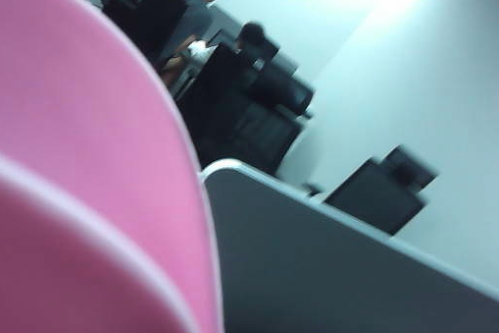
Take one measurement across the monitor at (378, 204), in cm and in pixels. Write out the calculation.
Actual size ≈ 42.5 cm
Endpoints: (347, 179), (403, 224)
Size in the image = √((403 - 347)² + (224 - 179)²) = 72 px
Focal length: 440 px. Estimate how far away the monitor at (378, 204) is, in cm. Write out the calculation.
Depth = focal length · actual size / size in the image = 440 · 42.5 / 72 = 259.7 cm
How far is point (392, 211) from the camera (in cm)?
272.4
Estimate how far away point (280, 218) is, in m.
0.651
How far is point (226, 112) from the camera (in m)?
2.214
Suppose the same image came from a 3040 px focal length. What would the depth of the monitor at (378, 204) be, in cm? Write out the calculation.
Depth = focal length · actual size / size in the image = 3040 · 42.5 / 72 = 1794.4 cm
